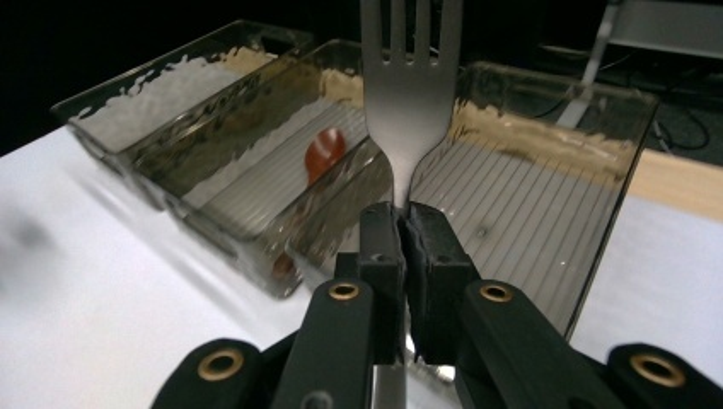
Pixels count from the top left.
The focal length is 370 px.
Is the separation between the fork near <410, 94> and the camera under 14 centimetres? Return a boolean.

True

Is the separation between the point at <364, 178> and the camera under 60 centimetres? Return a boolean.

True

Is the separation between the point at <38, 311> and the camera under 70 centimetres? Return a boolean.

True

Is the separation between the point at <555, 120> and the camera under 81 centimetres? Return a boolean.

True

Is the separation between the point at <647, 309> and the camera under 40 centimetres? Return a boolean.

True

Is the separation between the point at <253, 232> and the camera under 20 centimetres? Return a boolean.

False

